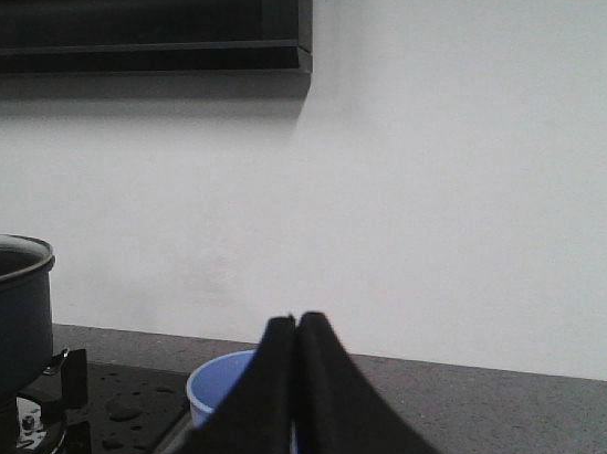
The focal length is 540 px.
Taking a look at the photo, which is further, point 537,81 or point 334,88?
point 334,88

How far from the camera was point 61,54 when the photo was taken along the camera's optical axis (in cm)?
56.0

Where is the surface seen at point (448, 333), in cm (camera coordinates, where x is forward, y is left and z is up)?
(57.7, -15.3, -11.2)

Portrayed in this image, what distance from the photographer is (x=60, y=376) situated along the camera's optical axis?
454 millimetres

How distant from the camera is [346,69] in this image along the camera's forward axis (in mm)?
552

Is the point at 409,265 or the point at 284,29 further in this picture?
the point at 409,265

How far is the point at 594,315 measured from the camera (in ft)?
1.766

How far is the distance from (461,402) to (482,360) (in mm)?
83

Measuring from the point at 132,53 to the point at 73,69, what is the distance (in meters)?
0.076

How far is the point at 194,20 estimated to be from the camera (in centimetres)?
54.4

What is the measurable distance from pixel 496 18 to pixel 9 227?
2.007ft

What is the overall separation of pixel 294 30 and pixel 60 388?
1.217 feet

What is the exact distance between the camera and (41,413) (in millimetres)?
448

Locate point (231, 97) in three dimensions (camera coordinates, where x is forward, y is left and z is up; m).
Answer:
(0.587, 0.079, 0.141)

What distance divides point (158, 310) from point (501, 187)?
1.356 feet

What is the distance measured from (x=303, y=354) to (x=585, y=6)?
52.1cm

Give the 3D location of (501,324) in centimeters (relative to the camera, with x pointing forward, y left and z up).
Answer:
(56.2, -20.3, -9.9)

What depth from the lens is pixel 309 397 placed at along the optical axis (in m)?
0.088

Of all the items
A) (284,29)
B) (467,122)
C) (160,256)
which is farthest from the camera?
(160,256)

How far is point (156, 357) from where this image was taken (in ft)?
1.952

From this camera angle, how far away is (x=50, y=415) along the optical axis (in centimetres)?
44.7

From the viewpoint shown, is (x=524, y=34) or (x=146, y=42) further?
(x=146, y=42)

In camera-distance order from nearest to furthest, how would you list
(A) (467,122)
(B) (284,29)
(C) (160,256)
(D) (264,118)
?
1. (B) (284,29)
2. (A) (467,122)
3. (D) (264,118)
4. (C) (160,256)
